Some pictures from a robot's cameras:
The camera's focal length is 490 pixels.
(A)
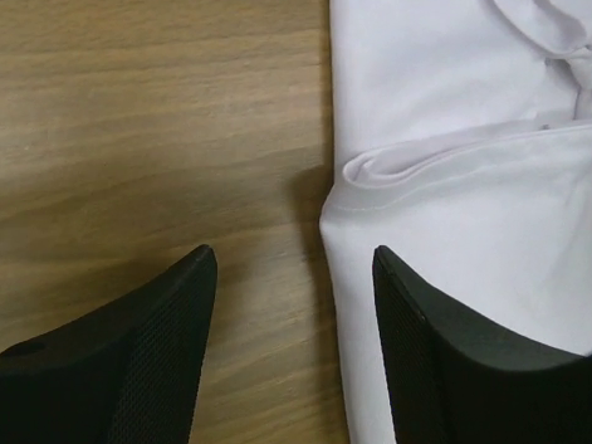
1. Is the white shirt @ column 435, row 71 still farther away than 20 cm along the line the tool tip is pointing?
no
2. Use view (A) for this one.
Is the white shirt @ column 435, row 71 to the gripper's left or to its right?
right
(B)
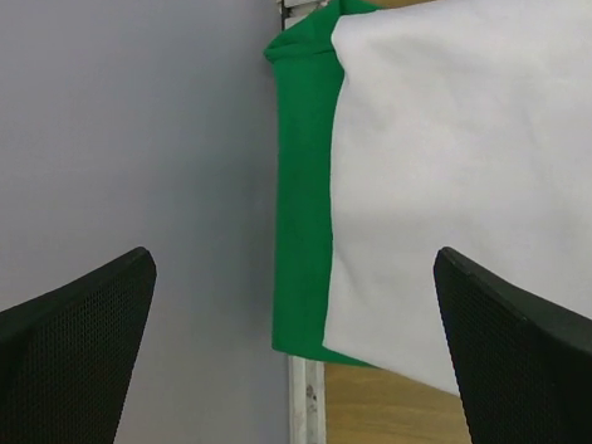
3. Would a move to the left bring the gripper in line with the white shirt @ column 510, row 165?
no
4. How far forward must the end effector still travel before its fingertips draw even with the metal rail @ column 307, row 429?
1.0 cm
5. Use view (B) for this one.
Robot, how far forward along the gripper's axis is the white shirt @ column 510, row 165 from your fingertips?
7.6 cm
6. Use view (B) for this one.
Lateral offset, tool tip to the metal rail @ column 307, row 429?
right 0.3 cm
